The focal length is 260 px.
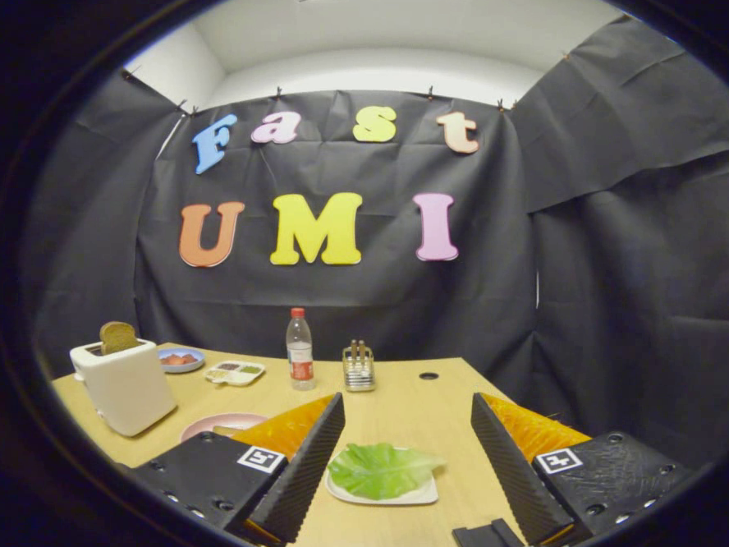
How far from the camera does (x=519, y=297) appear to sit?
91.4 cm

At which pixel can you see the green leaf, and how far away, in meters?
(382, 469), 0.239 meters

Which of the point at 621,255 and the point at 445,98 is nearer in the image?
the point at 621,255

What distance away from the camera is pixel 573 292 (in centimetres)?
68.3

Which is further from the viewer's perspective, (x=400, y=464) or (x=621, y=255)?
(x=621, y=255)

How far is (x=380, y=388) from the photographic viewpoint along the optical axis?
1.980 ft

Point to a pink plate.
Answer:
(214, 423)

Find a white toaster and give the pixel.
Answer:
(125, 387)

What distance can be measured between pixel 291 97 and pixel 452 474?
1.69 metres

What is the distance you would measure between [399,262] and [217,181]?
0.95 m

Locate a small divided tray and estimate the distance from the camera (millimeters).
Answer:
(234, 372), 654 millimeters

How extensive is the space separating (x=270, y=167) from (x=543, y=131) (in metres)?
1.19

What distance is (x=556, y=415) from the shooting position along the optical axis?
2.117ft

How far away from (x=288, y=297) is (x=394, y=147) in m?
0.85

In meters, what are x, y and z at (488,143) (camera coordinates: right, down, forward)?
(0.531, -0.696, 0.973)

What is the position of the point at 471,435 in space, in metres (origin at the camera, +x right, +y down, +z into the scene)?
(0.165, 0.323, 0.344)

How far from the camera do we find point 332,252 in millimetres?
1029

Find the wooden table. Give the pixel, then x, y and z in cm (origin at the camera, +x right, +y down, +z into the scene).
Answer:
(396, 405), at (5.4, 32.6, 50.4)

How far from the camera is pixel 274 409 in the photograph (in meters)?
0.49

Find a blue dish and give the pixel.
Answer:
[179, 359]

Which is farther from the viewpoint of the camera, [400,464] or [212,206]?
[212,206]

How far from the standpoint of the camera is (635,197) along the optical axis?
39.2cm

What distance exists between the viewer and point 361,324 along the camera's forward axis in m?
1.00
